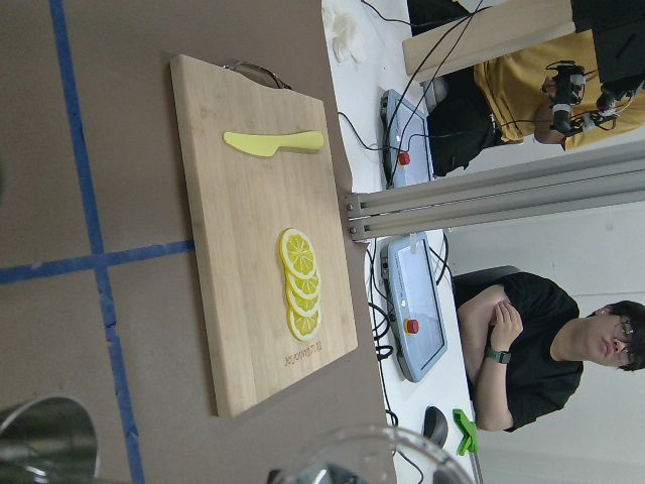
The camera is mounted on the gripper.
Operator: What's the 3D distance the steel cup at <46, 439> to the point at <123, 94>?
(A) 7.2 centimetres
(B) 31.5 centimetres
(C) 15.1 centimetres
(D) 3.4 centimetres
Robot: (B)
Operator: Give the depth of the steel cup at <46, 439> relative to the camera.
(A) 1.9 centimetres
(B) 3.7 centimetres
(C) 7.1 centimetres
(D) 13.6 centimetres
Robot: (D)
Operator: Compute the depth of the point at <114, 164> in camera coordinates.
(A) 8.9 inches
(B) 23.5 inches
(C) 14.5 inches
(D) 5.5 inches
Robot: (C)
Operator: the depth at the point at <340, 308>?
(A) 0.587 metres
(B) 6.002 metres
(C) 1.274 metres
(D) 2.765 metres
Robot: (A)
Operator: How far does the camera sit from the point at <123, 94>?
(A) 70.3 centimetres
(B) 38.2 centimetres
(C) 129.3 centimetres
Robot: (B)
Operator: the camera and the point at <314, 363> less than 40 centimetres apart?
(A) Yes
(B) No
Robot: (B)
